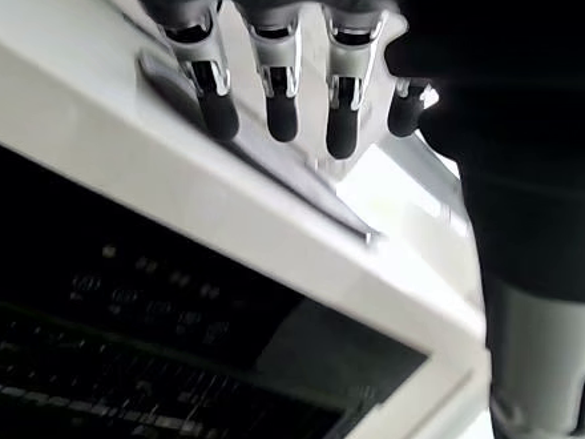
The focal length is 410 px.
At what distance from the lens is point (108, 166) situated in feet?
0.684

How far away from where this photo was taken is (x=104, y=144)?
20.5cm

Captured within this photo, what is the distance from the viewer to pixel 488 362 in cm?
40.2

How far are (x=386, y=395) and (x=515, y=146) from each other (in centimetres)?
41.8

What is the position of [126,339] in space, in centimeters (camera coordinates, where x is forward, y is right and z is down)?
(31.5, -11.8, 8.7)

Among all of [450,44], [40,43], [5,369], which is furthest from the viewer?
[5,369]

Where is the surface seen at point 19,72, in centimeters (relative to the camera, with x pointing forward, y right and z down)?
(18.4, -11.1, -6.0)

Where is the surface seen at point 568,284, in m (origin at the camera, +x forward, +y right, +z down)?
(0.107, 0.077, 0.018)

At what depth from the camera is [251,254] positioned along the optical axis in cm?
25.6

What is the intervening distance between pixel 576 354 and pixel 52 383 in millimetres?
341

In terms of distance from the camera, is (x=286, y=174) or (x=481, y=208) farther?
(x=286, y=174)

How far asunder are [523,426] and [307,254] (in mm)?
152

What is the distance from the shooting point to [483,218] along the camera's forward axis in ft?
0.376

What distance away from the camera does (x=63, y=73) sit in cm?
19.1

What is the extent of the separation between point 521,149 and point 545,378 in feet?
0.301

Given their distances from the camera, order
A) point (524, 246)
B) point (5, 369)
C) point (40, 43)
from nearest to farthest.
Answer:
point (524, 246)
point (40, 43)
point (5, 369)

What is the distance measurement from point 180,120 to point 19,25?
91 millimetres

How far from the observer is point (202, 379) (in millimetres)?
358

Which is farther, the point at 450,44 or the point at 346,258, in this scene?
the point at 346,258

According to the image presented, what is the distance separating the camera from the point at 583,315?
4.39 inches

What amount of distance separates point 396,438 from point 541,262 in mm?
482

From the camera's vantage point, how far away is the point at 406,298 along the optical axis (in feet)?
1.049

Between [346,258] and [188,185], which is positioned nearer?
[188,185]
